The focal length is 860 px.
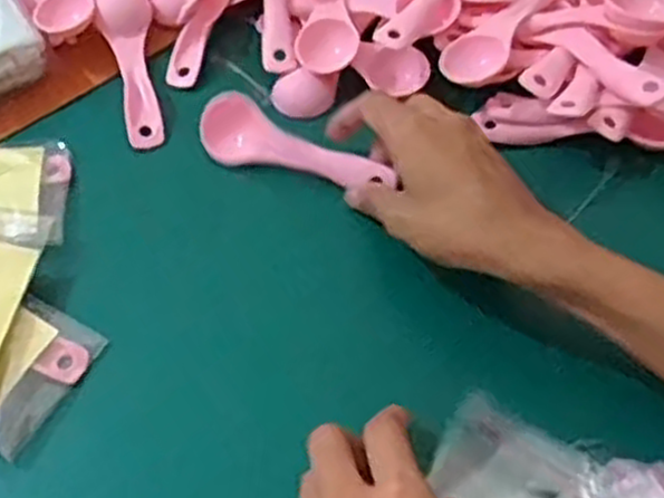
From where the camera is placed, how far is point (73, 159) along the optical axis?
0.469 meters

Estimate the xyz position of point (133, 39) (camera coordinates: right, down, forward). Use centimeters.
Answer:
(-12.0, -12.6, 50.3)

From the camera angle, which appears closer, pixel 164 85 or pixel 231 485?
pixel 231 485

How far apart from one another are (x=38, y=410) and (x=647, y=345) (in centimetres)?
27.0

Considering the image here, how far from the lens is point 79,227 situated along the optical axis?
1.454 ft

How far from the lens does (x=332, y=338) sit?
425mm

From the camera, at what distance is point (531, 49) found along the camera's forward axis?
0.489 meters

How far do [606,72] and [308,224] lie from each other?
0.179 meters

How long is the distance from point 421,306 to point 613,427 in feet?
0.330

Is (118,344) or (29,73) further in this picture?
(29,73)

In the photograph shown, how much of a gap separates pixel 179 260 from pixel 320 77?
0.136 m

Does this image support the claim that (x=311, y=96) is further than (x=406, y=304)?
Yes

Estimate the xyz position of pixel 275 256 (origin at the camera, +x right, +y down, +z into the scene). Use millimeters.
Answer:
(-30, 4, 442)

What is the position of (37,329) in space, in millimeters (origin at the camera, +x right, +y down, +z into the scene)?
(-144, 39, 409)

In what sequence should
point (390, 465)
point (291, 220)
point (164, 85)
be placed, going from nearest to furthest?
point (390, 465), point (291, 220), point (164, 85)

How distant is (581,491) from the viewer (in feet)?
1.216

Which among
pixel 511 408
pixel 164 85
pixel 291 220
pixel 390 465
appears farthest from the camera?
pixel 164 85

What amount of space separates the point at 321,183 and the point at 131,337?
0.130 metres

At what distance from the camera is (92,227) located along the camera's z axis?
1.459 ft

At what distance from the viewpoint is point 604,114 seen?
1.514ft

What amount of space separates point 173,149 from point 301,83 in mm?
82

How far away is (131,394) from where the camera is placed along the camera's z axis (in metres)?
0.410

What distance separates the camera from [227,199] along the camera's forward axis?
18.14 inches
